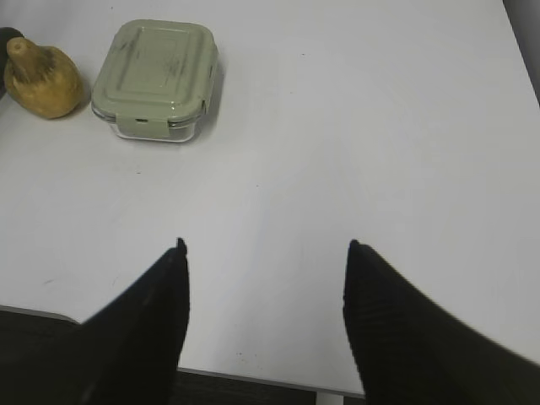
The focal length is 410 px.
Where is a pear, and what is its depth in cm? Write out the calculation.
Position in the image: (40, 77)
Opposite edges: (32, 113), (52, 46)
Span in pixels = √((52 − 32)² + (113 − 46)²) = 70 px
True span ≈ 6.7 cm
Depth = focal length × true span ÷ span in pixels = 410 × 6.7 ÷ 70 = 39.2 cm
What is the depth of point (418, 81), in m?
0.501
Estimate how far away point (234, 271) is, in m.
0.351
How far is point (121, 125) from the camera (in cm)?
37.8
